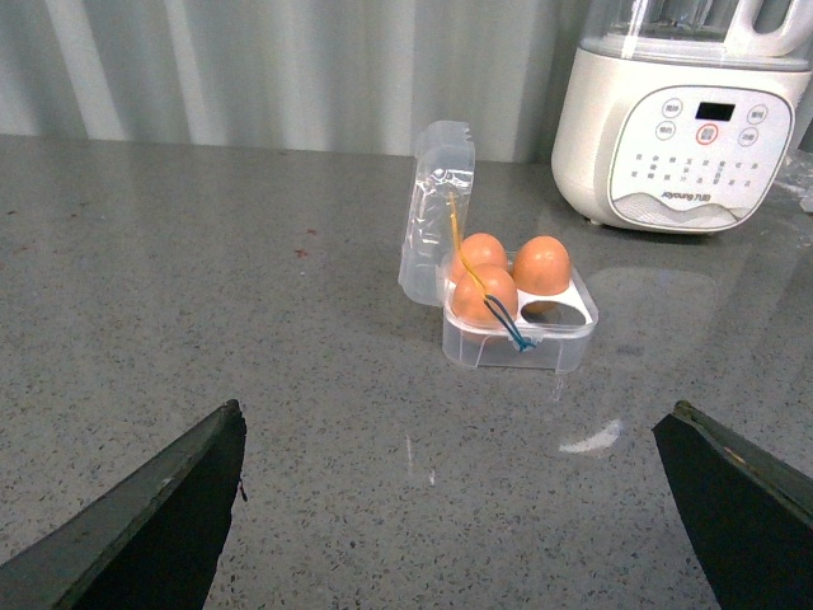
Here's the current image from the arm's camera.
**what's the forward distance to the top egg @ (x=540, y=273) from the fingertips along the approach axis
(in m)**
0.238 m

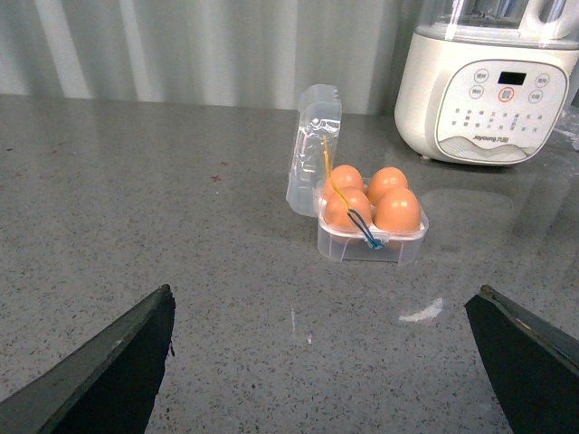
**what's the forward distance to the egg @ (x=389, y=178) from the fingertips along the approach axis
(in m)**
0.249 m

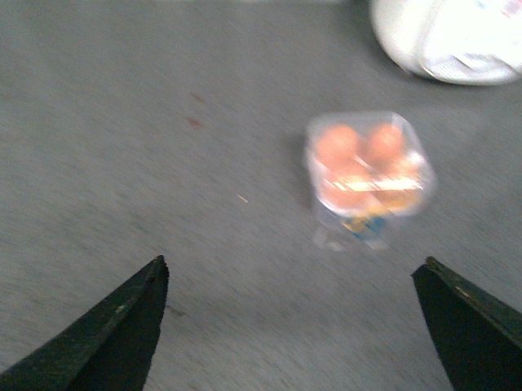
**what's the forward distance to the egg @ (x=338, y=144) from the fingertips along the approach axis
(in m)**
0.206 m

